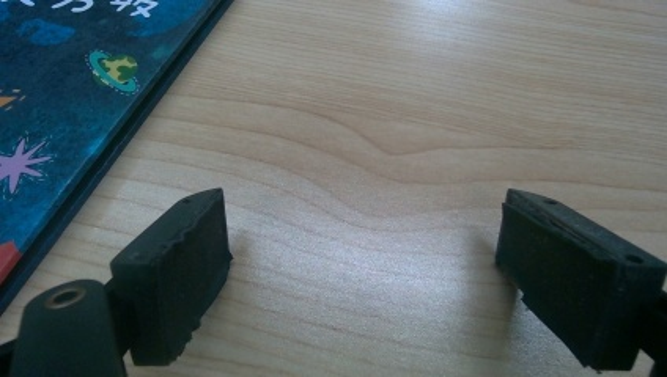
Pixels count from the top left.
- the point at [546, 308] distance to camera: 7.3 centimeters
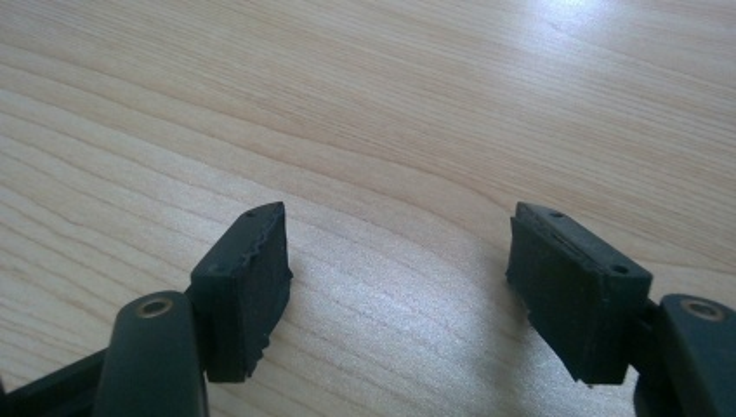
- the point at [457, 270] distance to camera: 11.1 centimeters
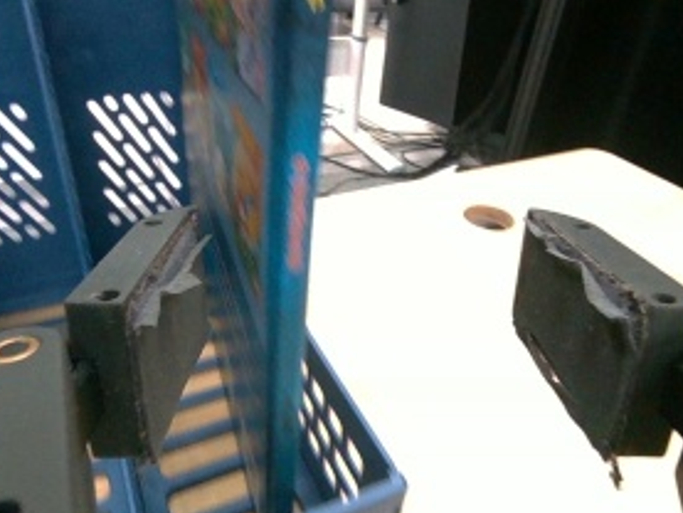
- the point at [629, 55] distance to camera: 140.2 centimeters
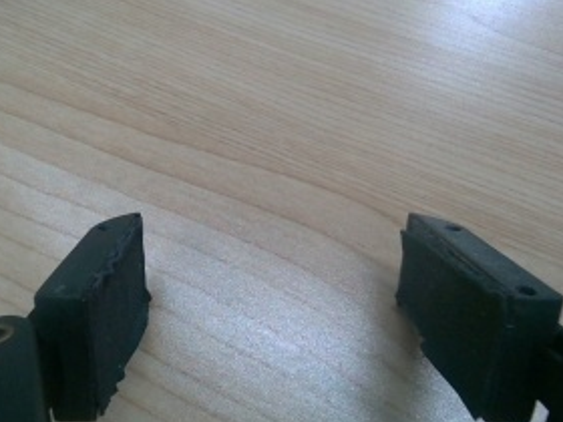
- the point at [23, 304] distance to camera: 10.4 centimeters
